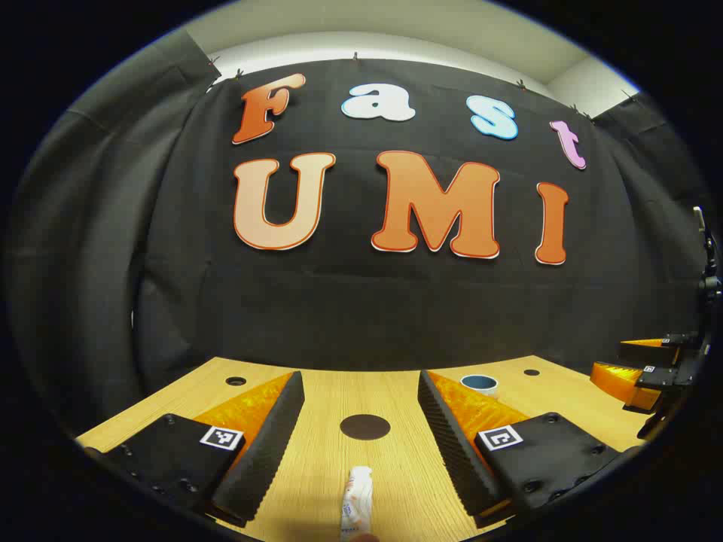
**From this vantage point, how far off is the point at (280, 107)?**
Roughly 586 millimeters.

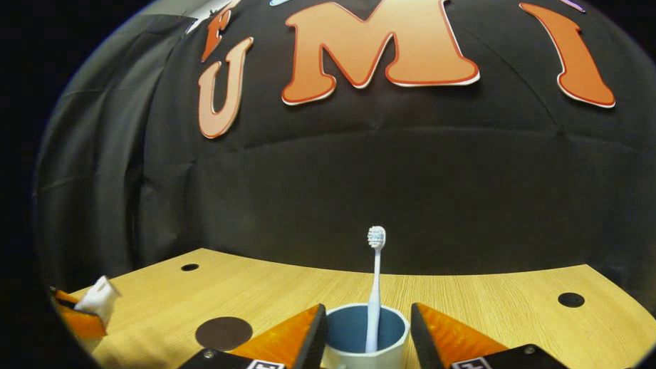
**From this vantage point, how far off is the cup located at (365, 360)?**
Roughly 106 millimeters.

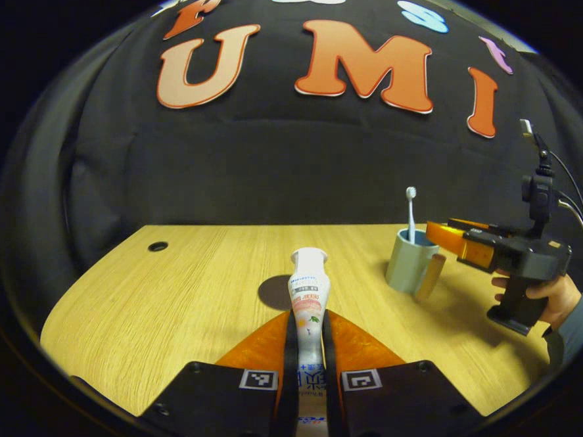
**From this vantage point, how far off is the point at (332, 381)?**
Roughly 57 millimeters.

